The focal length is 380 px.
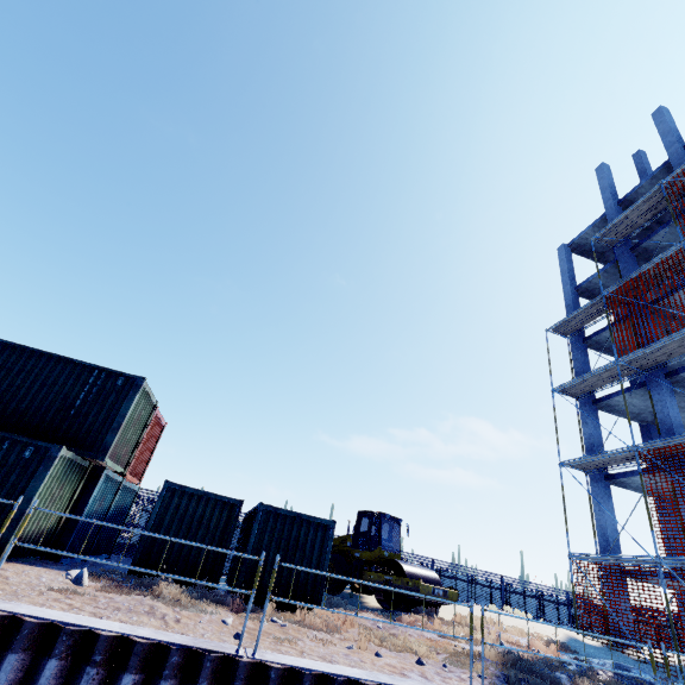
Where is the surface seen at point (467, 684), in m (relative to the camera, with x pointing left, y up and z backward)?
(-2.46, -6.72, -7.69)

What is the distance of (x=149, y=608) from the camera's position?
285 inches

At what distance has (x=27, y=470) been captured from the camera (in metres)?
8.98

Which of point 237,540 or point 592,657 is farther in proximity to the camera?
point 237,540

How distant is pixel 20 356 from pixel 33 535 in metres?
5.16

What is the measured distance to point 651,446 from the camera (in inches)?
605

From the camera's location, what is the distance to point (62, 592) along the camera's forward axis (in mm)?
7081

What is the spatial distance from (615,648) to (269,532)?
559 inches

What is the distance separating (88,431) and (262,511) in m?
5.53

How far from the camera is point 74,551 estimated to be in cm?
1129

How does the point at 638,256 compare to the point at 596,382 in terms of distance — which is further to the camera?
the point at 638,256

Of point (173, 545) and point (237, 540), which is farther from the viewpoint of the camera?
point (237, 540)

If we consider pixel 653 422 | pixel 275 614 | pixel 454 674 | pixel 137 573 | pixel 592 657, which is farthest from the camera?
pixel 653 422

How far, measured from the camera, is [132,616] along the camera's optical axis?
6762 millimetres

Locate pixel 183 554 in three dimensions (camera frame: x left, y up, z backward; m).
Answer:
(4.52, -6.02, -10.92)

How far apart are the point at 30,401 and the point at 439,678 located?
12308 millimetres

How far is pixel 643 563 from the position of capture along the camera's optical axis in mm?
14176

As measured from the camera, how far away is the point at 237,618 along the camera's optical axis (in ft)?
27.4

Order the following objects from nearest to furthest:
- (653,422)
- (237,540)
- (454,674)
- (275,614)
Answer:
(454,674), (275,614), (237,540), (653,422)

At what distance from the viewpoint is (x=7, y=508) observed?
337 inches

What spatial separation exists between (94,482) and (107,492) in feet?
4.82

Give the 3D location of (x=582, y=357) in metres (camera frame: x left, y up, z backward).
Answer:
(-14.02, -0.85, -22.51)

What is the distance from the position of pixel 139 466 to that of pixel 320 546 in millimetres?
7947
